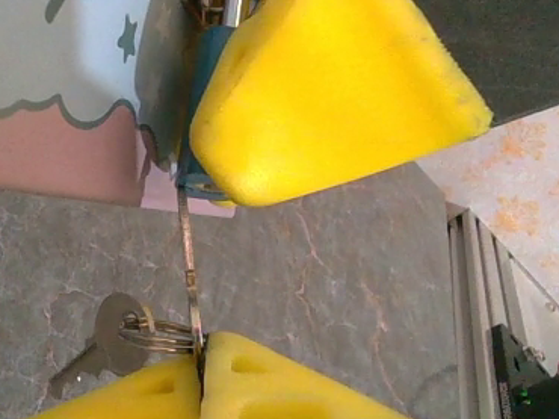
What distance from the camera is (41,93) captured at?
0.066 m

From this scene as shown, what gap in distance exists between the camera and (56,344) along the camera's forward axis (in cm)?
20.6

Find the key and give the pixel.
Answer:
(188, 270)

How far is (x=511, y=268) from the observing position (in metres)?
0.726

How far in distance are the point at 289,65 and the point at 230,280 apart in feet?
0.768

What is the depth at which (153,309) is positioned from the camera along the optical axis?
25.3 centimetres

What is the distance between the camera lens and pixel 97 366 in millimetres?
210

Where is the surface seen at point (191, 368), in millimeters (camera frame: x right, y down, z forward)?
(-12, 22, 84)

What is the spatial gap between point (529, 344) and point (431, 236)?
13.4cm

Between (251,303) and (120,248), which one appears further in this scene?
(251,303)

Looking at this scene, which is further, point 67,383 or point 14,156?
point 67,383

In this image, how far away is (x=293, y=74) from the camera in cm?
8.1

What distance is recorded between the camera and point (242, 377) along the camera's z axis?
8.3 cm

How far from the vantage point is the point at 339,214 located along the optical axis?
17.99 inches

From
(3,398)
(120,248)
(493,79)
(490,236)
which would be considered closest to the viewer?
(493,79)

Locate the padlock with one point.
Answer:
[209,58]

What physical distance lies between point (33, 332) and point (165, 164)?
0.422 ft

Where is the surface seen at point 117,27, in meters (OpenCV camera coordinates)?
(-0.023, -0.025, 0.080)

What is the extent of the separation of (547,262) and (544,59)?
72.9cm
